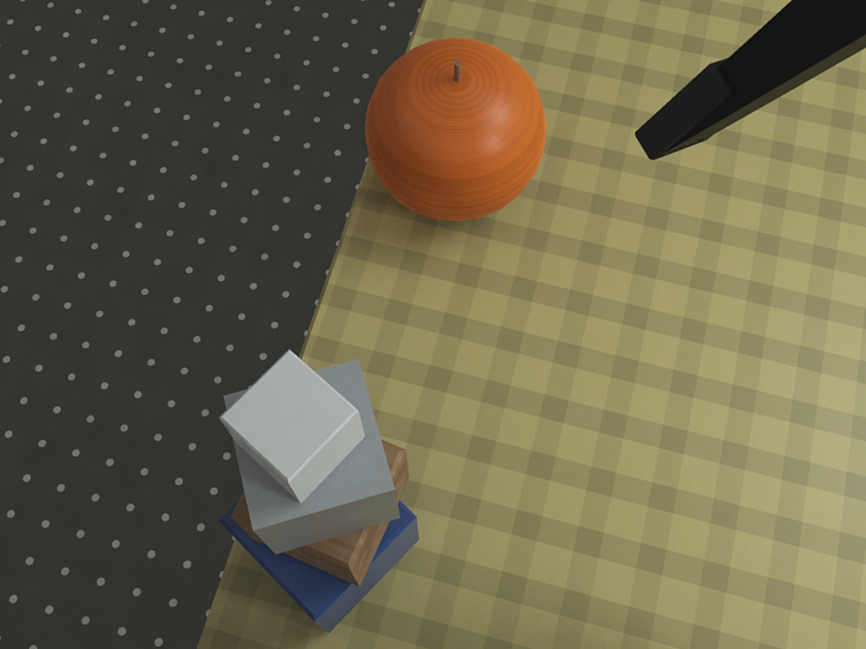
How much more distant from the viewpoint is the point at (469, 51) than the cube at pixel (294, 425) (centimetres)? Answer: 14.6 centimetres
Could you check which is nearer to the camera, the point at (397, 515) or the point at (627, 521)? Answer: The point at (397, 515)
The cube at pixel (294, 425) from the point at (469, 51), distance (centimetres)? Answer: 20.3 centimetres
Camera distance of the point at (0, 273) (centimetres)? Answer: 132.1 centimetres
